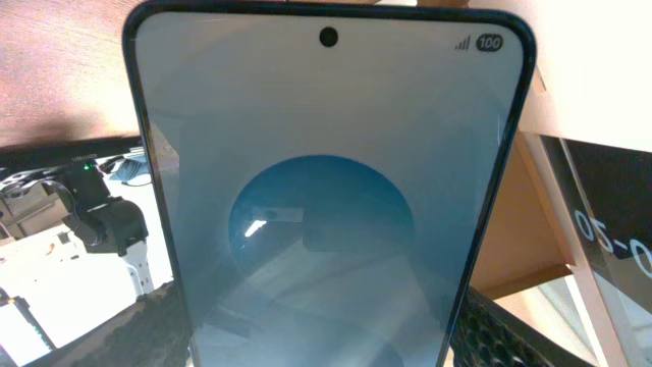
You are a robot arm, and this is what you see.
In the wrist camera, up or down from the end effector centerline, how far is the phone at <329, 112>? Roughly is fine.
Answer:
up: 6 cm
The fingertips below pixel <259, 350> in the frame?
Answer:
no
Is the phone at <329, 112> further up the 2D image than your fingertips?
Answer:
yes
